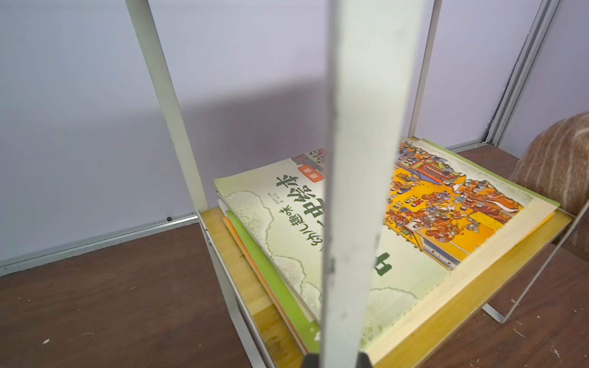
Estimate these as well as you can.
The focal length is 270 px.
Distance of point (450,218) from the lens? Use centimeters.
19.9 cm

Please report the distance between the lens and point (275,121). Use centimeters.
48.6 cm

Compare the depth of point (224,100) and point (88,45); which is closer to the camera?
point (88,45)

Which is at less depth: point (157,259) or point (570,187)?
point (570,187)

